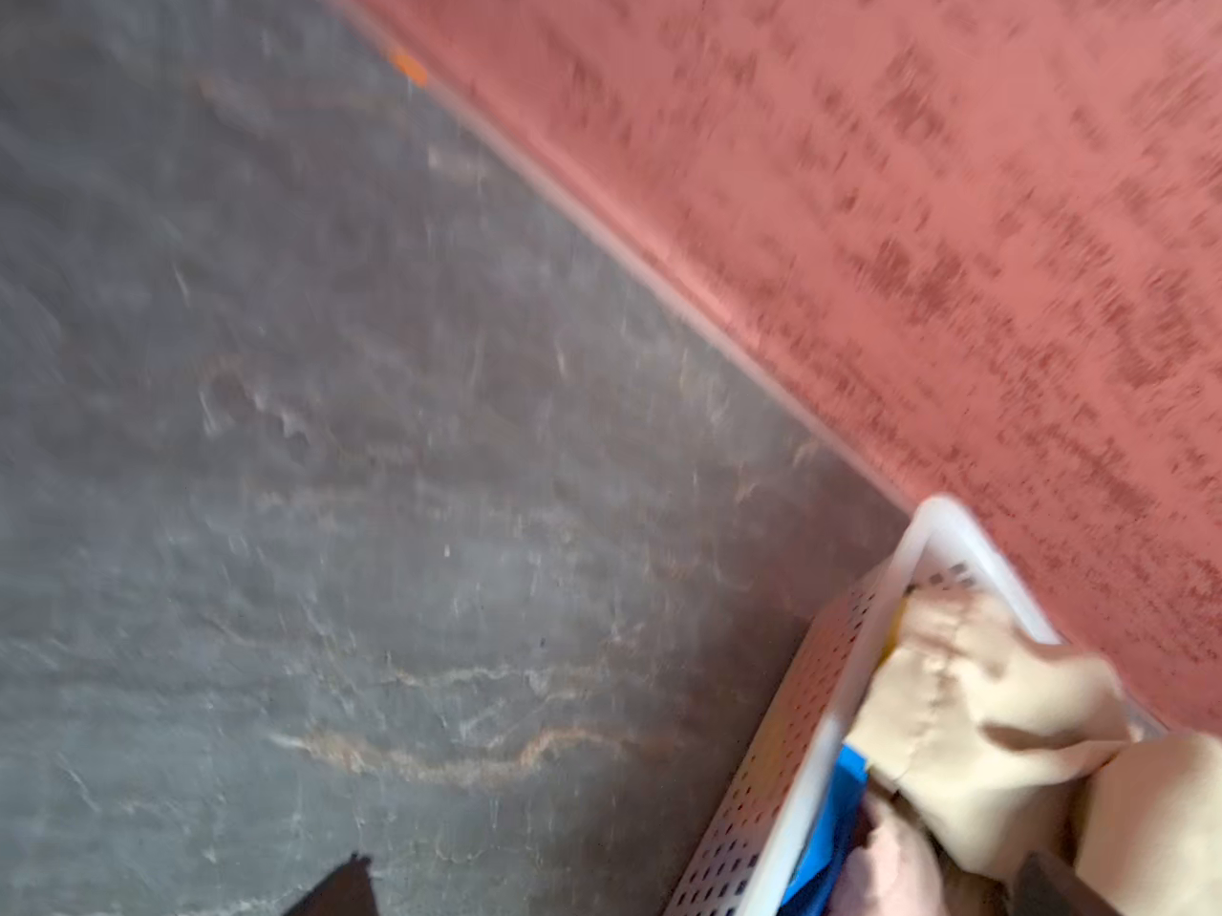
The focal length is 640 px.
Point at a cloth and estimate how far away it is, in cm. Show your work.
Location: (992, 717)
Edges: (874, 675), (1076, 788)
Apparent size = sqrt((1076 - 874)**2 + (788 - 675)**2) = 231 px
Actual size ~ 9.0 cm
Depth = focal length * actual size / apparent size = 640 * 9.0 / 231 = 24.9 cm
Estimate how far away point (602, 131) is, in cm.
38.6
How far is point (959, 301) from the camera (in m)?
0.409
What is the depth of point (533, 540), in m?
0.315
